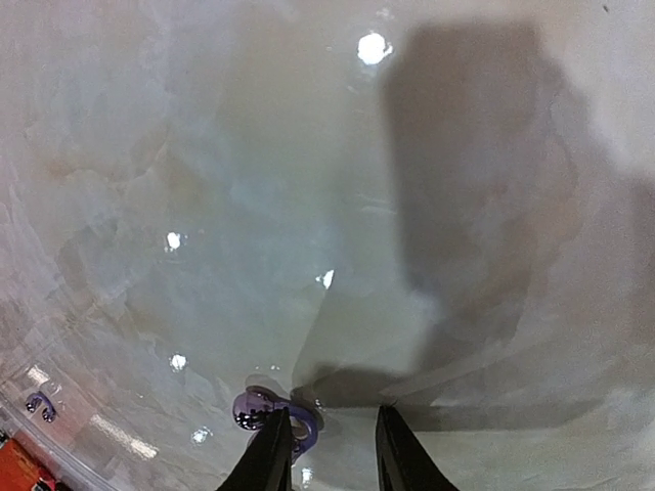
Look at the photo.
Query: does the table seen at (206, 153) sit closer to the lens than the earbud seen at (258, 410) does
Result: Yes.
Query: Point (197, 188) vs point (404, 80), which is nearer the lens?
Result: Point (404, 80).
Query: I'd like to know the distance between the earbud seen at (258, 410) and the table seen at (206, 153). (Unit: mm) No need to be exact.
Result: 79 mm.
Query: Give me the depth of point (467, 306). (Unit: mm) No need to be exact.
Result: 73 mm.
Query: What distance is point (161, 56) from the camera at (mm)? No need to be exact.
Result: 67 mm.
